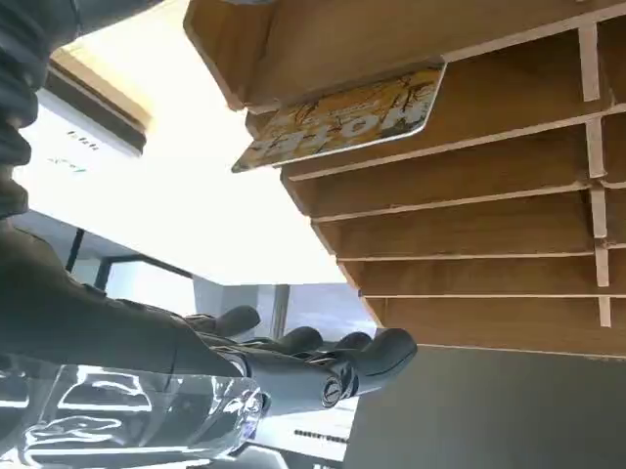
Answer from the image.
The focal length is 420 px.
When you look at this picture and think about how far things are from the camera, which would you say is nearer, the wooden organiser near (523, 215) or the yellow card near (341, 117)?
The yellow card.
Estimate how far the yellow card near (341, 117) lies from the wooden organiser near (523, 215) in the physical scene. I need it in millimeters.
87 millimeters.
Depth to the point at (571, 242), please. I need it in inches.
5.5 inches.
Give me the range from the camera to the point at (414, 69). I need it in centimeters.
11.1 centimeters.
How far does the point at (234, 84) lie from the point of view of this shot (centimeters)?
13.9 centimeters.
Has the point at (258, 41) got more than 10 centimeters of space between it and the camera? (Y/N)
Y.
